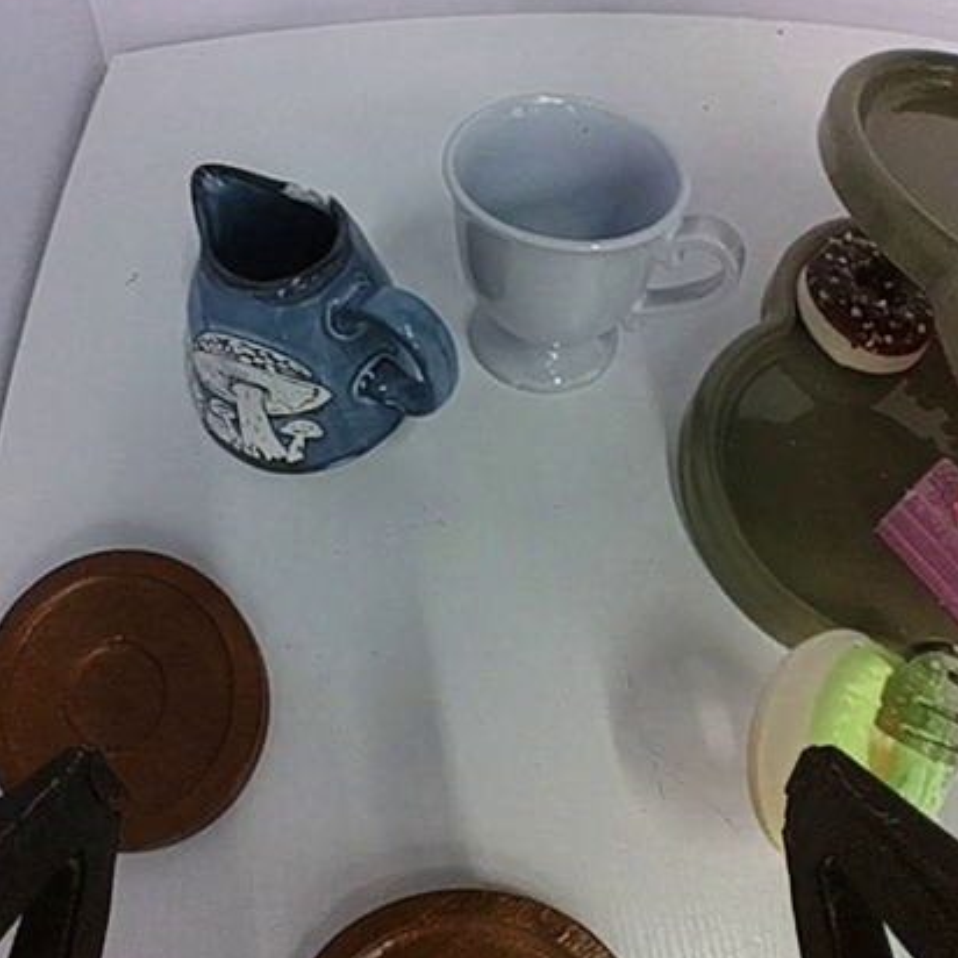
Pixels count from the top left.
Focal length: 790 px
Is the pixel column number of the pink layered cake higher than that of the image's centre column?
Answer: yes
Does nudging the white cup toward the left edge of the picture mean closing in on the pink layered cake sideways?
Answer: no
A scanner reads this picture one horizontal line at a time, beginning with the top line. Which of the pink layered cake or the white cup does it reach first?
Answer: the white cup
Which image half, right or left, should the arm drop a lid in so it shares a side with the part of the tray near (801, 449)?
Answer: right
